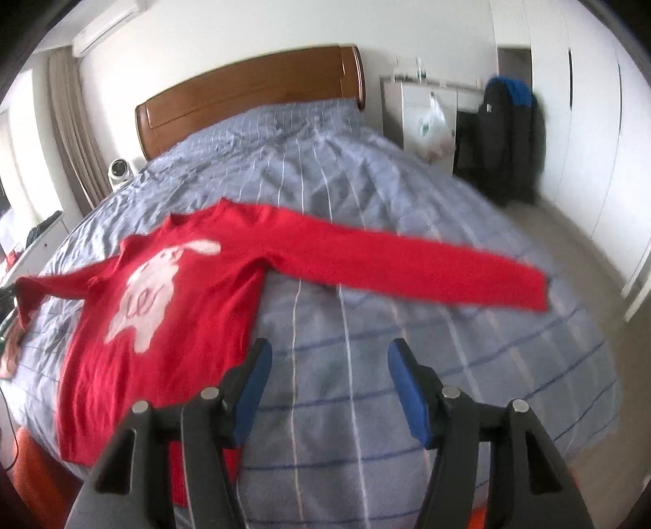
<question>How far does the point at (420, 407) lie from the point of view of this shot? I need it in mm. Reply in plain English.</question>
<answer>The depth is 70 mm.</answer>
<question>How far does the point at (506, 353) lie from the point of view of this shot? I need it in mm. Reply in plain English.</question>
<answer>The depth is 177 mm.</answer>
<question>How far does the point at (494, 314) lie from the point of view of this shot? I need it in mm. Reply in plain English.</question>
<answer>The depth is 212 mm.</answer>
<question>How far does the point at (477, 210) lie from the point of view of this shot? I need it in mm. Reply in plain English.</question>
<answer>The depth is 343 mm.</answer>
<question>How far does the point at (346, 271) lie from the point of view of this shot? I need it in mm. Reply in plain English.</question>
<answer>The depth is 291 mm.</answer>
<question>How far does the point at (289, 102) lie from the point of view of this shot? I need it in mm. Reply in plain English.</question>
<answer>The depth is 1420 mm.</answer>
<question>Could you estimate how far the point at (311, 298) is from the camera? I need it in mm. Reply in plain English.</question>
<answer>Approximately 276 mm.</answer>
